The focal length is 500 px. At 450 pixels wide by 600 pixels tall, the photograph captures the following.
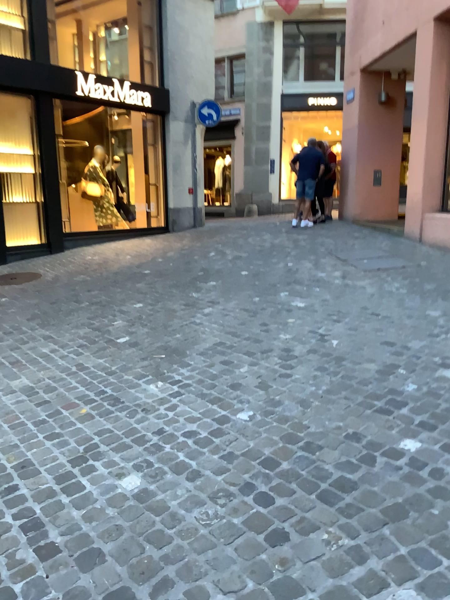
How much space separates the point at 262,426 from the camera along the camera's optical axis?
2.54m

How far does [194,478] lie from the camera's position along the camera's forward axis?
7.03ft

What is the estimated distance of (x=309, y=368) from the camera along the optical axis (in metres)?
3.21

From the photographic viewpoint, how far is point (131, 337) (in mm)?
4188

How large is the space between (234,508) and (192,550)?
10.1 inches

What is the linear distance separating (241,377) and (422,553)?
5.47 feet

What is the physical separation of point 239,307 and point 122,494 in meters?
2.89

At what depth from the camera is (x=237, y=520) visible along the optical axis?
1856 millimetres

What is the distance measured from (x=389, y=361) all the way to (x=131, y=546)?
2.04 meters

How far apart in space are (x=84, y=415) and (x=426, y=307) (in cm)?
293

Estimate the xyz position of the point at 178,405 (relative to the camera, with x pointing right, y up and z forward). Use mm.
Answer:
(-263, -641, 2857)

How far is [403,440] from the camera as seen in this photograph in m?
2.29

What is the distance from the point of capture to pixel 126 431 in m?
2.60

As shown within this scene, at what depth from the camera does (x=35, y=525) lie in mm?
1921

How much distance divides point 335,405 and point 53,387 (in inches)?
71.7

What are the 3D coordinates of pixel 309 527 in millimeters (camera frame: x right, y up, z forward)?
(307, -842, 1796)

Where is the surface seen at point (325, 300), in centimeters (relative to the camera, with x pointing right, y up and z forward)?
(97, -6, 475)

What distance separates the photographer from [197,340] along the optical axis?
13.0 feet
